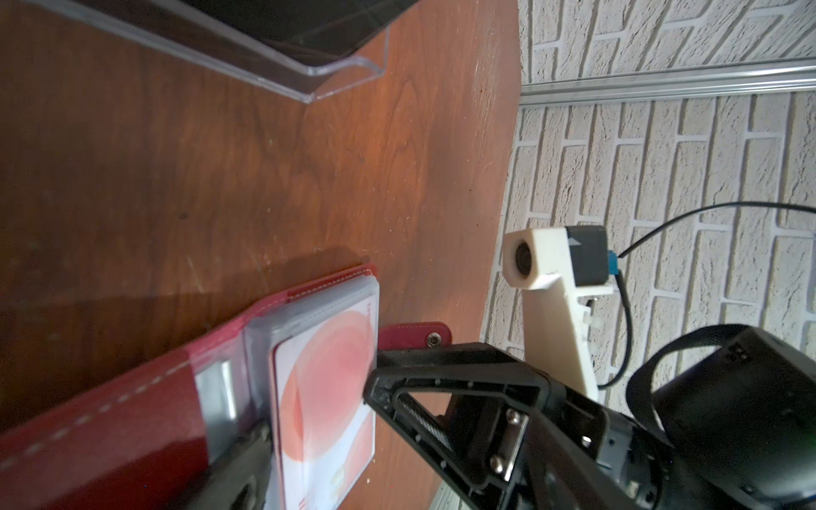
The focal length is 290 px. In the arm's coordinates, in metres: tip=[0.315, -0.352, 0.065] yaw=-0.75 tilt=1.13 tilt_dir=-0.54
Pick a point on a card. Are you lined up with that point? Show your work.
Card: at (321, 364)
Where the gripper would land if it went straight down: (319, 399)
Error right in the picture: about 0.002 m
Error up in the picture: about 0.013 m
Picture right, in the arm's axes = (cos(yaw), sin(yaw)) = (cos(-0.75), sin(-0.75)) = (0.732, -0.682)
Picture up, in the arm's axes = (-sin(yaw), cos(yaw)) = (0.682, 0.732)
Move = error right * picture right + error up * picture up = 0.002 * (0.732, -0.682) + 0.013 * (0.682, 0.732) = (0.010, 0.008) m
New position = tip + move = (0.315, -0.352) + (0.010, 0.008) = (0.325, -0.344) m
Length of the move = sqrt(0.010^2 + 0.008^2) = 0.013 m
Lined up (within 0.02 m)? 0.013 < 0.02, so yes
